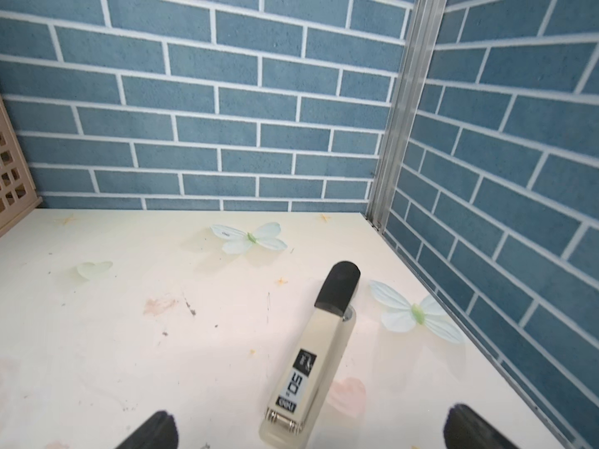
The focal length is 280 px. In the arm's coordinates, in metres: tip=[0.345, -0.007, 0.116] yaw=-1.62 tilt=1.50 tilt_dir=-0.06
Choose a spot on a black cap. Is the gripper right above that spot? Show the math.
Black cap: pixel (339, 288)
Where the gripper would land: below the picture
Offset right in the picture ≈ 0.038 m
Offset up in the picture ≈ 0.143 m
Picture right, in the arm's axes = (cos(yaw), sin(yaw)) = (cos(-1.62), sin(-1.62)) = (-0.049, -0.999)
Picture up, in the arm's axes = (-sin(yaw), cos(yaw)) = (0.999, -0.049)
Move = offset right × picture right + offset up × picture up = 0.038 × (-0.049, -0.999) + 0.143 × (0.999, -0.049) = (0.141, -0.045) m
New position = tip + move = (0.345, -0.007) + (0.141, -0.045) = (0.486, -0.052) m
Distance to move = √(0.141² + (-0.045)²) = 0.148 m
Lined up (within 0.02 m)? 0.148 ≥ 0.02, so no
